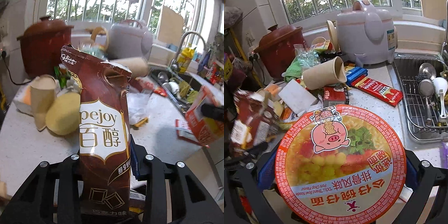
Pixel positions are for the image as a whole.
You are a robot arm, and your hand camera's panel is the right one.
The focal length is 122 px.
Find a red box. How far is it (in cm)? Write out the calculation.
Pixel: (336, 96)
Opposite edges: (323, 96), (348, 93)
Apparent size = sqrt((348 - 323)^2 + (96 - 93)^2) = 25 px
Real size: about 5.2 cm
Distance = focal length * real size / apparent size = 122 * 5.2 / 25 = 25.4 cm
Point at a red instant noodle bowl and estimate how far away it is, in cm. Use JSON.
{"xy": [340, 163], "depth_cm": 7.5}
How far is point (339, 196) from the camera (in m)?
0.06
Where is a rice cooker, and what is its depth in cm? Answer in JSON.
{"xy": [366, 31], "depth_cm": 29.2}
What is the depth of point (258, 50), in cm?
36.3
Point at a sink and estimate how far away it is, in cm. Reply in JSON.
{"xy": [435, 96], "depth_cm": 32.6}
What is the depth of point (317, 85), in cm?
26.6
